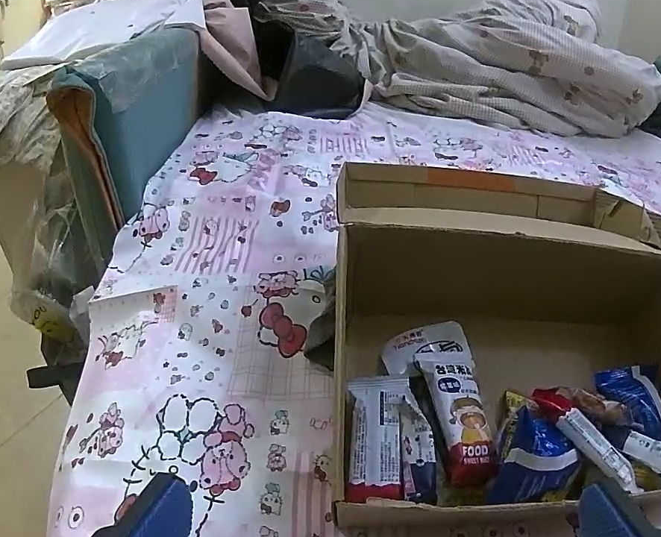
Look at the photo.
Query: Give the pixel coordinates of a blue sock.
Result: not in the image
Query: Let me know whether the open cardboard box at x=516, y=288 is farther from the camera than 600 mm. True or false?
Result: false
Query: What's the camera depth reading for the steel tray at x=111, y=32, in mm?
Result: no steel tray visible
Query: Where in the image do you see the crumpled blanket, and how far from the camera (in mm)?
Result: x=501, y=57, 943 mm
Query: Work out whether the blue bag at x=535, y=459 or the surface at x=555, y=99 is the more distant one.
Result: the surface at x=555, y=99
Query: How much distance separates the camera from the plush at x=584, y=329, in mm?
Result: plush not found
